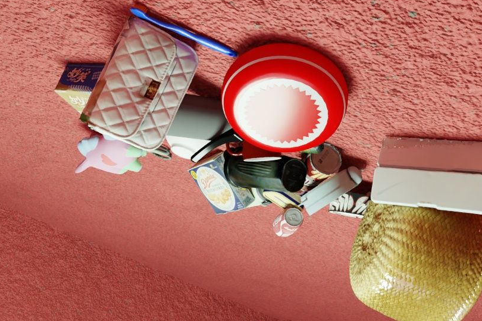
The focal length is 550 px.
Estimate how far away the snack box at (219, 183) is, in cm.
136.1
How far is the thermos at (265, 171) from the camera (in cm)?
117.6
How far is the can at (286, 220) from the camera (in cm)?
126.4
